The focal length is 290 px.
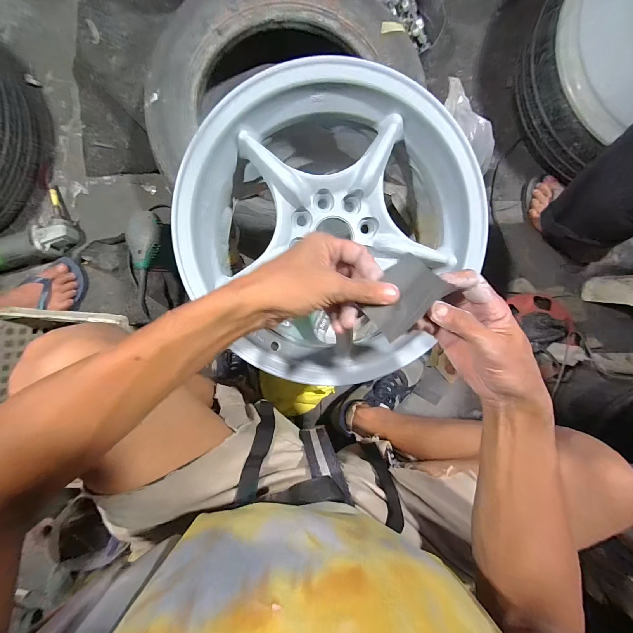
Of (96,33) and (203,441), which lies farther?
(96,33)

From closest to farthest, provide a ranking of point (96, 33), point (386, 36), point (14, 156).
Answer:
1. point (386, 36)
2. point (14, 156)
3. point (96, 33)

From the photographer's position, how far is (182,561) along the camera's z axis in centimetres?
22.2

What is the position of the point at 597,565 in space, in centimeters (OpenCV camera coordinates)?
(42.3, 37.5, 43.6)

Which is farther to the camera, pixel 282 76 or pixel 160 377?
pixel 282 76

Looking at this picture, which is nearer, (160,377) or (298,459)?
(160,377)

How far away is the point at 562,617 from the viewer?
0.826 feet

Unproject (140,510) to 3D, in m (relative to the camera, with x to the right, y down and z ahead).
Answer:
(-0.178, 0.196, 0.293)

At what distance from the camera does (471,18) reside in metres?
0.701

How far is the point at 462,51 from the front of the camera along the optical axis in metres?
0.734

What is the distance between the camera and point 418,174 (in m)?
0.435

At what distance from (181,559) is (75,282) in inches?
27.32

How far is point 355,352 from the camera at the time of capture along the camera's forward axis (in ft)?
1.434

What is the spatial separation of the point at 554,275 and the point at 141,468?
36.16 inches

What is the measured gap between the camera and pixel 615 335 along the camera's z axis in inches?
30.43

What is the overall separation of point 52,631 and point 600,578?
0.665 metres

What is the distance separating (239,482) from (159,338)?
23.4 cm

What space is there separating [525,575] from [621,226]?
54.5cm

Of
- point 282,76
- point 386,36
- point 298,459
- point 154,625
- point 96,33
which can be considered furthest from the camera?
point 96,33

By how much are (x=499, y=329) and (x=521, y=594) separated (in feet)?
0.807

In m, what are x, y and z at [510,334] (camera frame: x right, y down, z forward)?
(0.175, 0.016, 0.262)

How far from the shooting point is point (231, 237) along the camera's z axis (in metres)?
0.530

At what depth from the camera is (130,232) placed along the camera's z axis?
572 mm
